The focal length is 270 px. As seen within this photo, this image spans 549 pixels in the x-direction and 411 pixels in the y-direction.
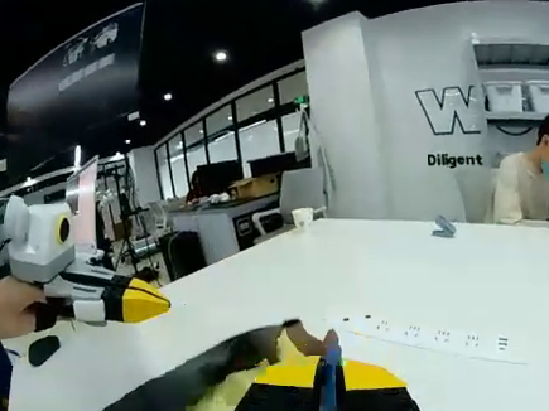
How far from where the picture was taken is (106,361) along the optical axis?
33.1 centimetres

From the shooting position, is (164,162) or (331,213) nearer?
(331,213)

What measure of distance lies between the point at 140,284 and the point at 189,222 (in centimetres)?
250.1

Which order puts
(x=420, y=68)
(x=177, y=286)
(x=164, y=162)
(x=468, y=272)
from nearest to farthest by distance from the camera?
1. (x=468, y=272)
2. (x=177, y=286)
3. (x=420, y=68)
4. (x=164, y=162)

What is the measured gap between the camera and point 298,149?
8.836ft

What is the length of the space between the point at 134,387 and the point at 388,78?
2.86 meters

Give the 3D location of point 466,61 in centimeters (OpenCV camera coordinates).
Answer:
(165.4, -142.5, 172.2)

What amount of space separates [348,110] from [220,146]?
118.35 inches

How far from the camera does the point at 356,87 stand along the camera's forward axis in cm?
230.6

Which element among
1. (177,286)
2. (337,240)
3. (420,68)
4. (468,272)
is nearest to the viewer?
(468,272)

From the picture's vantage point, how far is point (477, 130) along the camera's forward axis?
1.81 metres

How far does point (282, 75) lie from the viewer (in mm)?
3710

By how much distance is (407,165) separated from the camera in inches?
92.27

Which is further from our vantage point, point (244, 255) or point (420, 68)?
point (420, 68)

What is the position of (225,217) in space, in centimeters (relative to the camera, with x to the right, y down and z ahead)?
(-41.4, 9.4, 221.6)

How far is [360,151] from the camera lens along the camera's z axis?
7.854ft

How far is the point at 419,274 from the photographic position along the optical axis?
0.45m

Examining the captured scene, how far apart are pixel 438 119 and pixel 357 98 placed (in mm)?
789

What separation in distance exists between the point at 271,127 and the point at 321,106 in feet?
4.94

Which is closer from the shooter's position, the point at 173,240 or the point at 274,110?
the point at 173,240

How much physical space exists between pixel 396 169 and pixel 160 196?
5117mm

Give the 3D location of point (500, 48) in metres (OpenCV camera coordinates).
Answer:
(1.514, -1.235, 1.148)

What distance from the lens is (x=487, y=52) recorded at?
1274 mm
